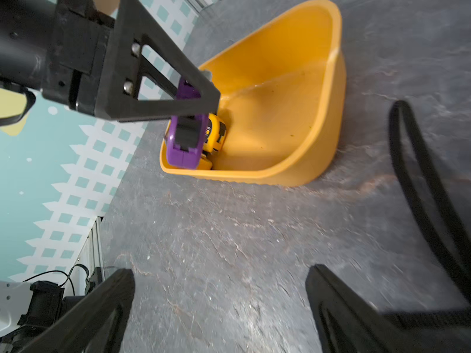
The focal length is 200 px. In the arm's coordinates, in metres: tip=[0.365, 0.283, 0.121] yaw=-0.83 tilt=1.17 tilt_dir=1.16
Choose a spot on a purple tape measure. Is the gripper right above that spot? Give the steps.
Purple tape measure: at (185, 143)
Where the gripper would land: (312, 290)
Gap right in the image ≈ -0.042 m
Gap up in the image ≈ 0.101 m
Image right, in the arm's axes = (cos(yaw), sin(yaw)) = (cos(-0.83), sin(-0.83)) = (0.675, -0.738)
Image up, in the arm's axes = (-sin(yaw), cos(yaw)) = (0.738, 0.675)
Move = gap right × image right + gap up × image up = -0.042 × (0.675, -0.738) + 0.101 × (0.738, 0.675) = (0.046, 0.099) m
New position = tip + move = (0.365, 0.283) + (0.046, 0.099) = (0.411, 0.382) m
Distance to move = √(0.046² + 0.099²) = 0.109 m
Lined up (within 0.02 m)? 0.109 ≥ 0.02, so no
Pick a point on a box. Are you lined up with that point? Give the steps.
Box: at (293, 122)
Where the gripper would land: (312, 290)
Gap right in the image ≈ 0.018 m (measured parallel to the ground, though from here the point appears left of the landing spot)
Gap up in the image ≈ 0.159 m
Image right, in the arm's axes = (cos(yaw), sin(yaw)) = (cos(-0.83), sin(-0.83)) = (0.675, -0.738)
Image up, in the arm's axes = (-sin(yaw), cos(yaw)) = (0.738, 0.675)
Move = gap right × image right + gap up × image up = 0.018 × (0.675, -0.738) + 0.159 × (0.738, 0.675) = (0.129, 0.094) m
New position = tip + move = (0.365, 0.283) + (0.129, 0.094) = (0.494, 0.377) m
Distance to move = √(0.129² + 0.094²) = 0.160 m
Lined up (within 0.02 m)? 0.160 ≥ 0.02, so no
